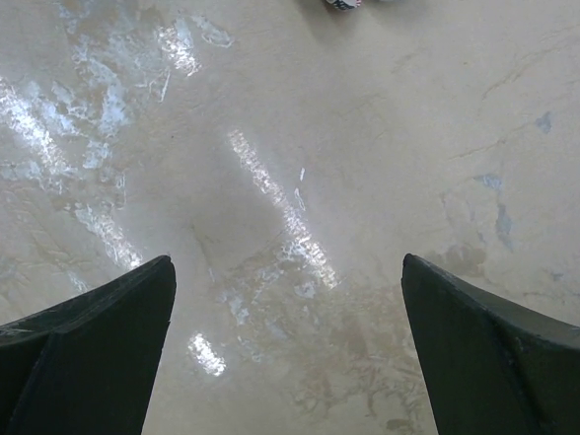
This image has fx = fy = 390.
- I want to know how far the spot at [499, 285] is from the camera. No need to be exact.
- 0.33 m
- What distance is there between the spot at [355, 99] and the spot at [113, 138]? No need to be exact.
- 0.18 m
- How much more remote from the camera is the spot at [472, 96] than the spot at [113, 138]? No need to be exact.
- 0.05 m
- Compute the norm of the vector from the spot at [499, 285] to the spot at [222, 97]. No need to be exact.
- 0.27 m
